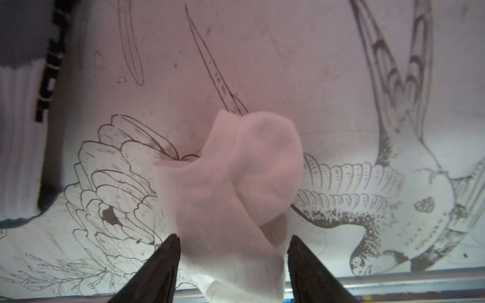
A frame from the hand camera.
Operator: Which one, up or down in the camera frame, makes the tool point straight at the plain white sock at x=236, y=177?
1. down
2. up
Robot: 2
Operator: How far left/right must the TCP travel to sit in line with the plain white sock at x=236, y=177 in millimetres?
Robot: right: 1 mm
Operator: What's the camera's distance to the plain white sock at x=236, y=177?
1. 79 mm
2. 40 mm
Robot: 1
